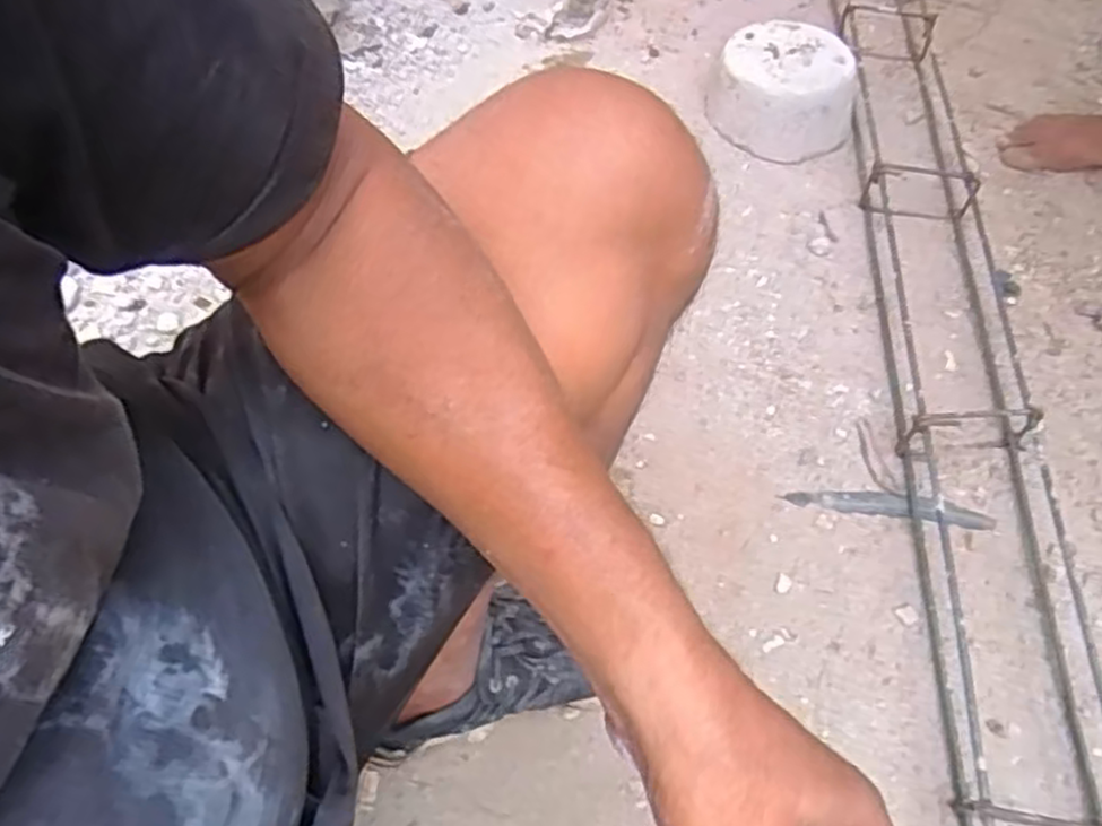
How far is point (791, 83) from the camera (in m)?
0.975
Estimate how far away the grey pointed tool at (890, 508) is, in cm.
75.5
